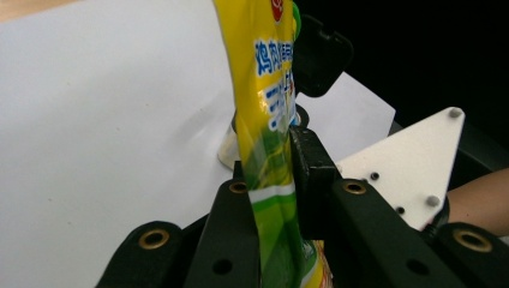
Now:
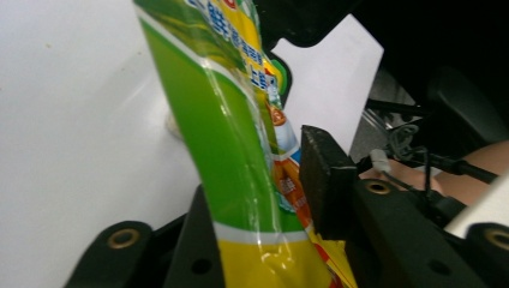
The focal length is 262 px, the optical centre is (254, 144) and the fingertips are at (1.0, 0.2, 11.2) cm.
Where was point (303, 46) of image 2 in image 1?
[315, 95]
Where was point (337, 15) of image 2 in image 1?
[337, 71]
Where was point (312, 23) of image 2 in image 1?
[318, 79]
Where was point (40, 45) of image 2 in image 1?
[141, 104]
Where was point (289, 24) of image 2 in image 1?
[303, 82]
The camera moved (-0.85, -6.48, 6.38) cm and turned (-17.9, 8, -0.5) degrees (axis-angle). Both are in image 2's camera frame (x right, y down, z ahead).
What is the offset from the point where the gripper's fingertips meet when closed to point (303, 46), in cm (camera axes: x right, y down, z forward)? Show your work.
In image 1: (315, 95)
Lens distortion: small
Corrected for the turn = (315, 95) rotated by (17.9, -8, 0.5) degrees = (283, 5)
Shift in y = 5 - 46 = -41 px
Pixels from centre = 5 - 144 = -139 px
Depth = (focal length * move down - pixels from centre * move ahead) / shift = (262 * (-6.48) - (-139) * 6.38) / (-41) = (-1697.76 - (-886.82)) / (-41) = -810.94 / (-41) = 19.8 cm
Right of the camera = (x - centre x) * depth / focal length = (303 - 254) * 19.8 / 262 = 3.7 cm
Down from the camera = (y - centre y) * depth / focal length = (46 - 144) * 19.8 / 262 = -7.4 cm
Offset = (right, down, depth) - fingertips = (3.7, -7.4, 19.8) - (1.0, 0.2, 11.2) = (2.7, -7.6, 8.6) cm
Would closing now pinch that exact spot? no
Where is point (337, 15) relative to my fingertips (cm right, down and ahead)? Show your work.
In image 1: (337, 71)
Lens distortion: small, but the point shifts too little to triangulate reliably
Depth: about 18.2 cm
Right of the camera: about 5.9 cm
Down from the camera: about -9.1 cm
Offset = (right, down, depth) - fingertips = (5.9, -9.1, 18.2) - (1.0, 0.2, 11.2) = (4.9, -9.3, 7.0) cm
Would closing now pinch that exact spot? no
